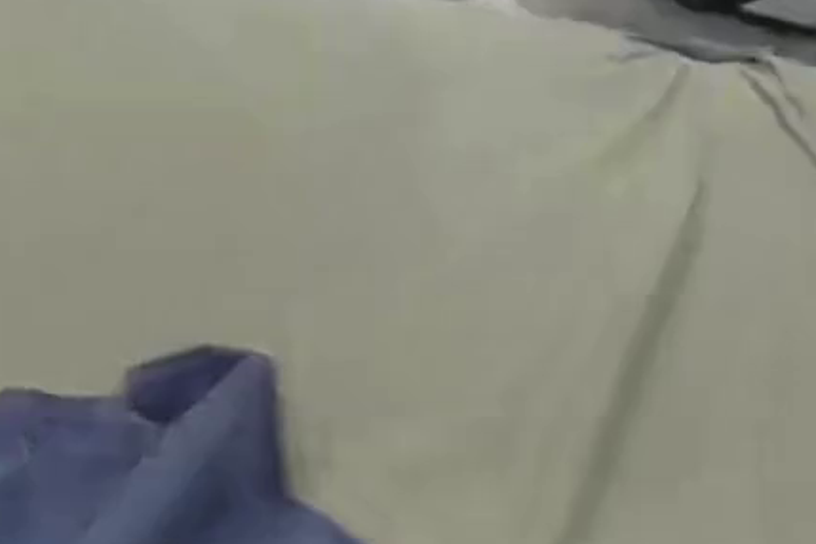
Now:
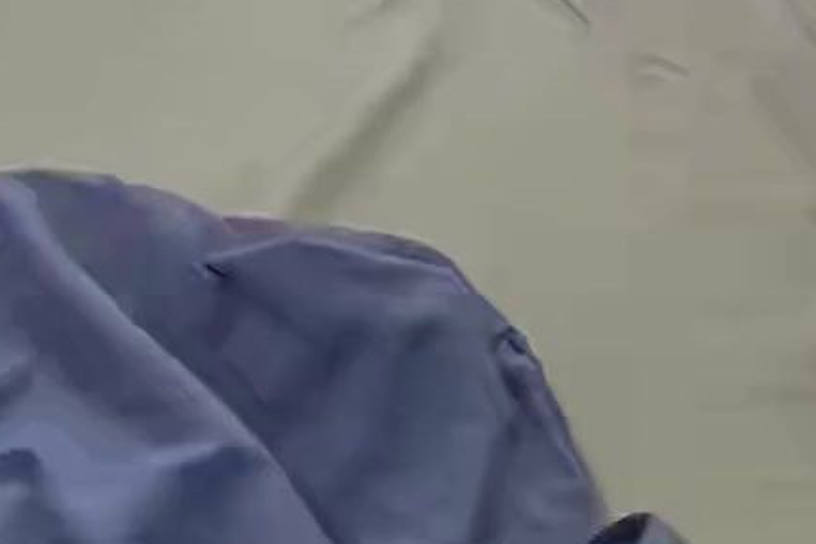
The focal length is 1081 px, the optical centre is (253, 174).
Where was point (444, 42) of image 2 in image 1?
[700, 211]
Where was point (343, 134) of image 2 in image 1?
[596, 356]
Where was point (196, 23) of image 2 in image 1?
[423, 146]
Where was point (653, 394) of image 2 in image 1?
out of view
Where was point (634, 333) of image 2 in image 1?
out of view
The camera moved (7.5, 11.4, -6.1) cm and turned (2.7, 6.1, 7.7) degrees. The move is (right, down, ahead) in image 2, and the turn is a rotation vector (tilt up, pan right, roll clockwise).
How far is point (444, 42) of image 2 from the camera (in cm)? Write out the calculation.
Same point in image 1: (700, 211)
Lens distortion: too large to triangulate
Estimated depth ~ 73.7 cm
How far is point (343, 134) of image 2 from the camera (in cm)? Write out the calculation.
Same point in image 1: (596, 356)
Lens distortion: too large to triangulate
Estimated depth ~ 57.2 cm
